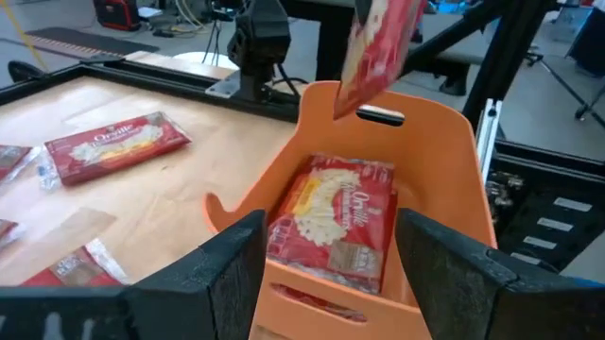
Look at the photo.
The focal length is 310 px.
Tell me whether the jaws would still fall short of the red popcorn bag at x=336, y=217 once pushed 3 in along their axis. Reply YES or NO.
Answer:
YES
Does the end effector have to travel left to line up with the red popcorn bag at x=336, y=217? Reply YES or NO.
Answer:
NO
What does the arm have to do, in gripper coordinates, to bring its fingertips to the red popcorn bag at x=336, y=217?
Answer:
right by 0.8 in, down by 3.4 in, forward by 6.5 in
